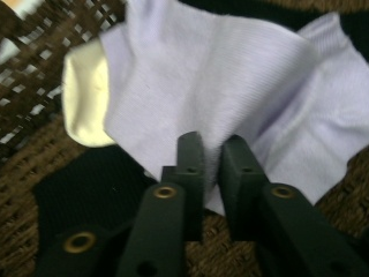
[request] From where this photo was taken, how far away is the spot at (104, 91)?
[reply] 166 mm.
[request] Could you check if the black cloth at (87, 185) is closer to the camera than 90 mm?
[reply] No.
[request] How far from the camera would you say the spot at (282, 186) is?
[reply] 74 mm.
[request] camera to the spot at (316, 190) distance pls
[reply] 129 mm.
